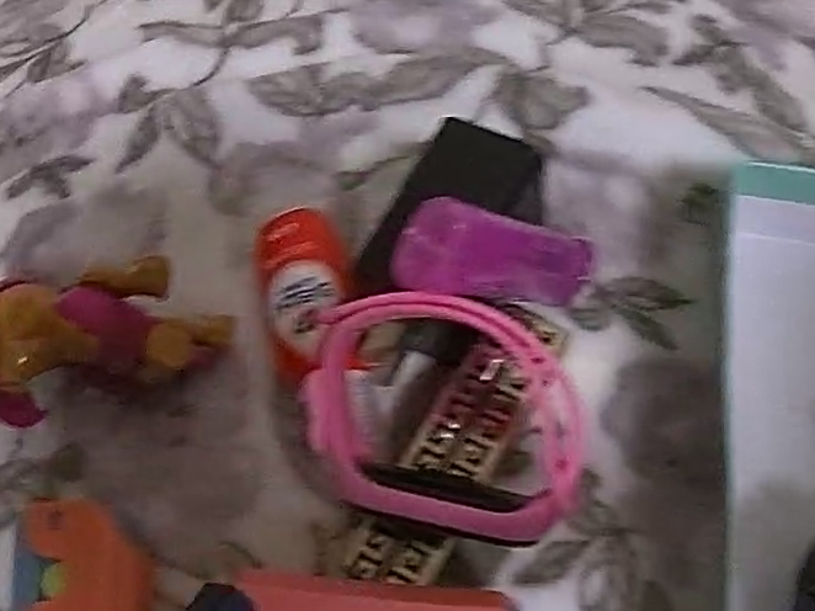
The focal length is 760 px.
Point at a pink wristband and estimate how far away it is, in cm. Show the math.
Location: (324, 398)
Edge pixels: (301, 385), (584, 441)
Span in the image = √((584 - 301)² + (441 - 385)²) = 288 px
True span ≈ 6.2 cm
Distance from the camera = focal length × true span / span in the image = 760 × 6.2 / 288 = 16.4 cm
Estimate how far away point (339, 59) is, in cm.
24.1
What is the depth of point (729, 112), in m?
0.24
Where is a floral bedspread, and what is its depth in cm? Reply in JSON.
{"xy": [51, 65], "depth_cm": 25.7}
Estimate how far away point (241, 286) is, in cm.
21.3
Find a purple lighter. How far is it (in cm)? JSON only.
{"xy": [454, 249], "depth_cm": 14.4}
